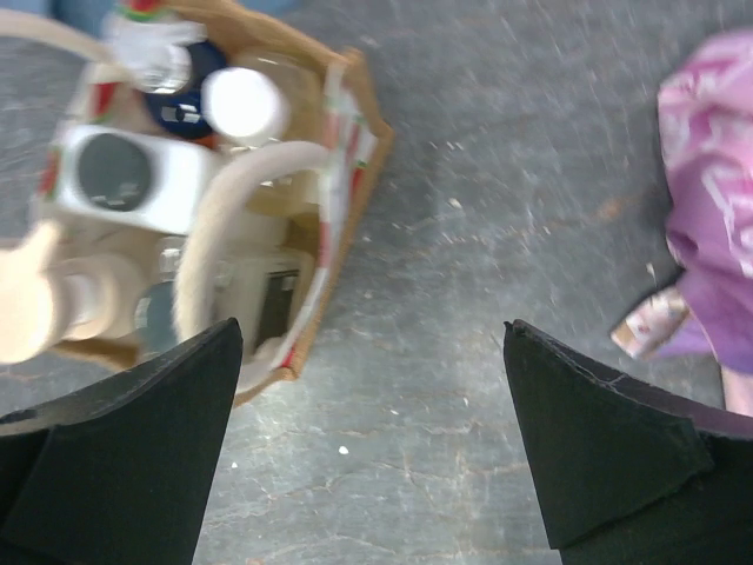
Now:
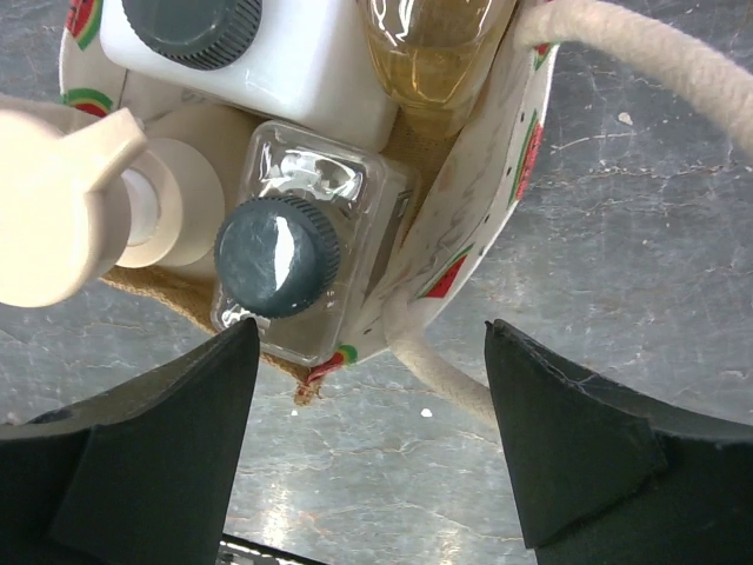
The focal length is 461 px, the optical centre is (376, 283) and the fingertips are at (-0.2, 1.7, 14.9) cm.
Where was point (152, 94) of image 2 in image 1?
[95, 223]
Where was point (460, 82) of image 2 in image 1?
[295, 199]
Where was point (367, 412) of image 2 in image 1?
[295, 456]
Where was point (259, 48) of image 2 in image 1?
[155, 196]
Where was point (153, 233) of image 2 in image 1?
[95, 316]
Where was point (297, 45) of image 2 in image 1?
[177, 191]
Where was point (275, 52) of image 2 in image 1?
[164, 197]
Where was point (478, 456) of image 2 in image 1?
[390, 482]
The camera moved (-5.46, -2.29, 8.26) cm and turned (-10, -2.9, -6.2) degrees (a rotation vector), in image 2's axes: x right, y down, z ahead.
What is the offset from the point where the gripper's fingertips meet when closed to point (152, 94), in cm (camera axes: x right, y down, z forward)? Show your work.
Same point in image 1: (95, 223)
Lens distortion: small, but the shift is too small to rely on once the turn is undone
Depth ≈ 20.0 cm
Right of the camera = (x − centre x) × depth / focal length = (152 − 376) × 20.0 / 461 = -9.7 cm
Down from the camera = (y − centre y) × depth / focal length = (94 − 283) × 20.0 / 461 = -8.2 cm
Offset = (right, down, depth) − fingertips = (-9.7, -8.2, 20.0) − (-0.2, 1.7, 14.9) = (-9.5, -9.9, 5.1) cm
Between the fingers? no
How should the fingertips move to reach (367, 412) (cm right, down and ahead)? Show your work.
Same point in image 1: (295, 456)
Lens distortion: small
Corrected for the turn = (295, 456) rotated by (10, 2.9, 6.2) degrees = (309, 360)
Disparity in x = 309 − 367 = -58 px
Pixels from centre = 309 − 376 = -67 px
Depth = (focal length × move right − pixels from centre × move ahead) / disparity = (461 × (-5.46) − (-67) × 8.26) / (-58) = (-2517.06 − (-553.42)) / (-58) = -1963.64 / (-58) = 33.9 cm
Right of the camera = (x − centre x) × depth / focal length = (367 − 376) × 33.9 / 461 = -0.7 cm
Down from the camera = (y − centre y) × depth / focal length = (412 − 283) × 33.9 / 461 = 9.5 cm
Offset = (right, down, depth) − fingertips = (-0.7, 9.5, 33.9) − (-0.2, 1.7, 14.9) = (-0.5, 7.8, 19.0) cm
Between the fingers? no
